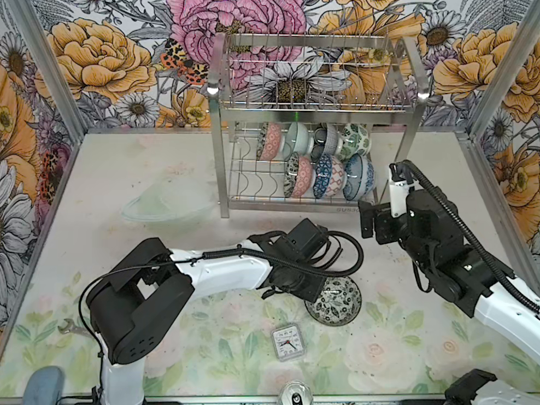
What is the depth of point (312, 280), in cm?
80.4
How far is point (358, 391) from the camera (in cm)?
79.5
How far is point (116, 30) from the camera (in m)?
1.013
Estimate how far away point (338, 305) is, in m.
0.887
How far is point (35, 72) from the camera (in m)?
1.032
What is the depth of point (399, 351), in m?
0.845
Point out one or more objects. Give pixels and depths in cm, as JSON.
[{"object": "dark navy fan pattern bowl", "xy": [326, 139], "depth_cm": 104.8}, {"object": "green leaf pattern bowl", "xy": [352, 139], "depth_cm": 113.7}, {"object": "mint green bowl", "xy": [297, 139], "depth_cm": 104.7}, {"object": "blue floral bowl", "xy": [360, 176], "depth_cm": 97.3}, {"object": "small white square clock", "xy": [289, 342], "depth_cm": 82.7}, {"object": "silver can", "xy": [297, 399], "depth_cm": 65.5}]
